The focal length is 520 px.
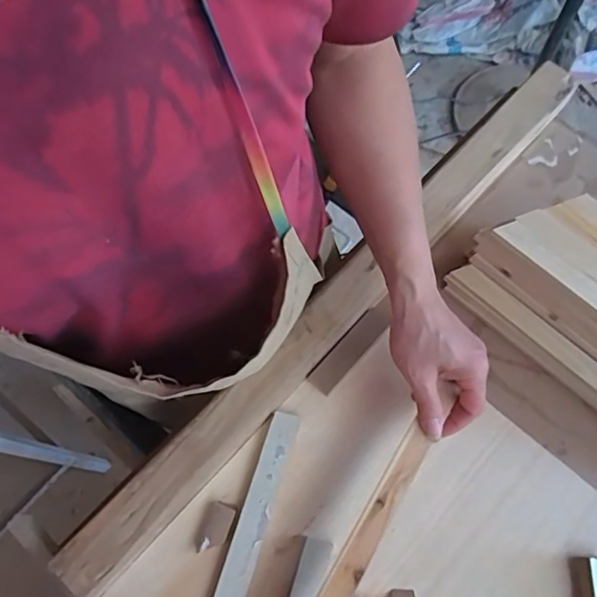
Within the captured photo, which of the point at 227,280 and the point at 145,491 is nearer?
the point at 227,280

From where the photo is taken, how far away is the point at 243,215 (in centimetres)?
30.9

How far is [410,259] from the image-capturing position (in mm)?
472

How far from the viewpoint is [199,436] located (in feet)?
1.75

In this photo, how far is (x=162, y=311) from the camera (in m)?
0.35

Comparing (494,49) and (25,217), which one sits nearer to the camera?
(25,217)

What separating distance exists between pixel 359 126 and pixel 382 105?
25mm

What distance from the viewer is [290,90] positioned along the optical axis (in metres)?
0.29

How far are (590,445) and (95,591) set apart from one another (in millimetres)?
540

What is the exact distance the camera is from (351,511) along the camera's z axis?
525 mm

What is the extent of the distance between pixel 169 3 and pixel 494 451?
1.677ft

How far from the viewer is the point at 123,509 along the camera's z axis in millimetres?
509

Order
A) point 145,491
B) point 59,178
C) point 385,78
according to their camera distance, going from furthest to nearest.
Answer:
point 145,491 > point 385,78 > point 59,178

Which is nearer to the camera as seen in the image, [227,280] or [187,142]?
[187,142]

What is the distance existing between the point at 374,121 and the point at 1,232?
328 mm

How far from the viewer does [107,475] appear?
144.0 centimetres

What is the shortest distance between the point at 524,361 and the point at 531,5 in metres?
1.69

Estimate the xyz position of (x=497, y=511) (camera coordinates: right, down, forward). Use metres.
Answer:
(0.210, 0.225, 0.527)

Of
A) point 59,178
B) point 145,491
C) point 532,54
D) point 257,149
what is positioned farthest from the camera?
point 532,54

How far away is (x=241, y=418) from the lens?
1.785 feet

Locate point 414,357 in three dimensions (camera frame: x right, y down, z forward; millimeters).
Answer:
(106, 54, 472)

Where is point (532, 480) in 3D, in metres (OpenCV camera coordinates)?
(0.251, 0.195, 0.536)

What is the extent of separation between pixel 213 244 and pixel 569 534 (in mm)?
471
